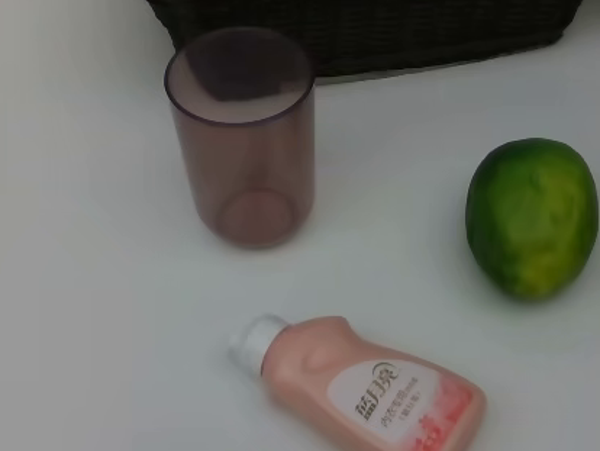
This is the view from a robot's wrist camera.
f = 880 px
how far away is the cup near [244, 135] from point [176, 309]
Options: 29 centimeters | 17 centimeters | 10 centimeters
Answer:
10 centimeters
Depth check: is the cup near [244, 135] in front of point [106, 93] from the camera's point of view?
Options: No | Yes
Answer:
Yes
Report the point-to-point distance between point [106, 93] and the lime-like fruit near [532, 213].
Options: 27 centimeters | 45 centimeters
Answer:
27 centimeters
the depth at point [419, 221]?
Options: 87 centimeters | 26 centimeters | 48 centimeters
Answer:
48 centimeters
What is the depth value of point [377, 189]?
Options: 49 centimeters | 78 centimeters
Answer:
49 centimeters
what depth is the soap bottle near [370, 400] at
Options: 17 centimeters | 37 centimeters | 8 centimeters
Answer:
37 centimeters
